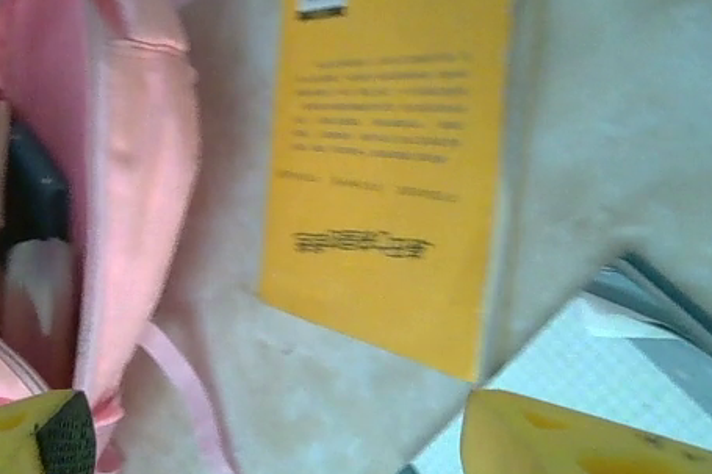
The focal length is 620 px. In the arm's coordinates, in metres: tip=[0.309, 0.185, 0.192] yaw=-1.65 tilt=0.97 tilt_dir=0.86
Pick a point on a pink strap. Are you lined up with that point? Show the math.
Pink strap: pixel (205, 418)
Spot straight below the gripper: (667, 310)
Error right in the image ≈ -0.277 m
Error up in the image ≈ -0.099 m
Image right, in the arm's axes = (cos(yaw), sin(yaw)) = (cos(-1.65), sin(-1.65)) = (-0.079, -0.997)
Image up, in the arm's axes = (-sin(yaw), cos(yaw)) = (0.997, -0.079)
Move = error right × image right + error up × image up = -0.277 × (-0.079, -0.997) + (-0.099) × (0.997, -0.079) = (-0.077, 0.284) m
Target = tip + move = (0.309, 0.185) + (-0.077, 0.284) = (0.232, 0.469) m
Distance to move = √((-0.077)² + 0.284²) = 0.294 m
Lined up (within 0.02 m)? 0.294 ≥ 0.02, so no
